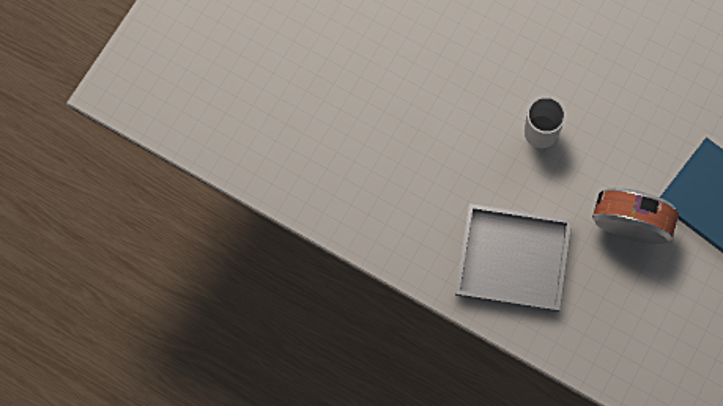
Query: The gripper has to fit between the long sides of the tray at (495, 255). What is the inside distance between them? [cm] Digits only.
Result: 8.9
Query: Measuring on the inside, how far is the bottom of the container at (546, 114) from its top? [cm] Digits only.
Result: 6.4
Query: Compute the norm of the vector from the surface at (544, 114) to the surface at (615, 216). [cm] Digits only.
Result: 15.7
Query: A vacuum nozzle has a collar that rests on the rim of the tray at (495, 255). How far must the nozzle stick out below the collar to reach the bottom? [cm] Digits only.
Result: 1.5
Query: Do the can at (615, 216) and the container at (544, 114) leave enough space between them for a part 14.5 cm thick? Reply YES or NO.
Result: NO.
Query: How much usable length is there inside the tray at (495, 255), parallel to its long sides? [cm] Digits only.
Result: 10.2
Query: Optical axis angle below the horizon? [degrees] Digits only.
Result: 77
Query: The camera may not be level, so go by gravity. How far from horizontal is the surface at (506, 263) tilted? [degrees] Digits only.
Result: 0
